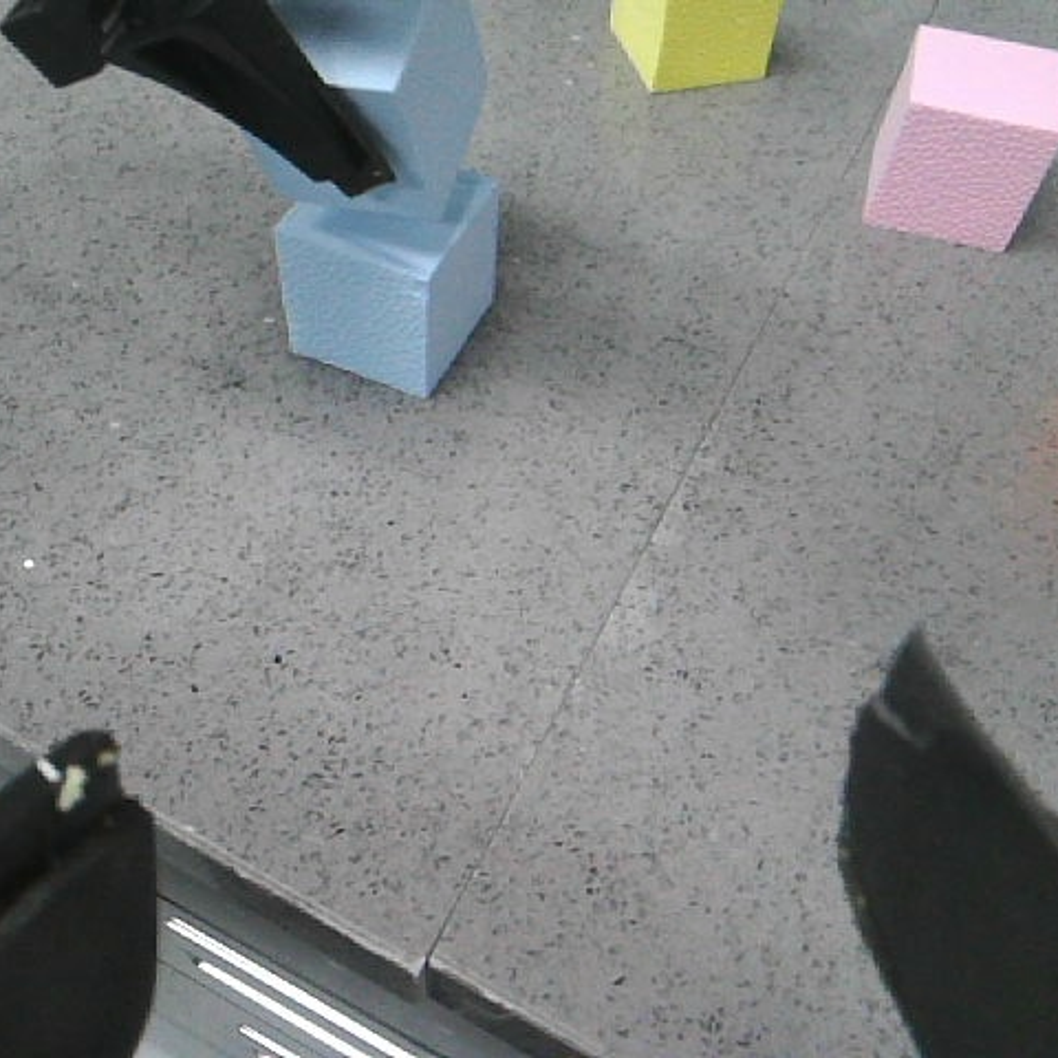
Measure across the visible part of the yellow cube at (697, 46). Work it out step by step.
Actual span ≈ 7.1 cm
Edges: (622, 46), (770, 46)
Span in the image = 770 - 622 = 148 px
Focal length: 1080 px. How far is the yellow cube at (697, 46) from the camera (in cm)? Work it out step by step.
Depth = focal length · actual span / span in the image = 1080 · 7.1 / 148 = 51.8 cm
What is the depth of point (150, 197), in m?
0.47
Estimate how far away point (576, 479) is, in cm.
38.6
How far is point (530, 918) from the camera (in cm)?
29.5
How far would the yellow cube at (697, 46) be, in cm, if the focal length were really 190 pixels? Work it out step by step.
Depth = focal length · actual span / span in the image = 190 · 7.1 / 148 = 9.1 cm
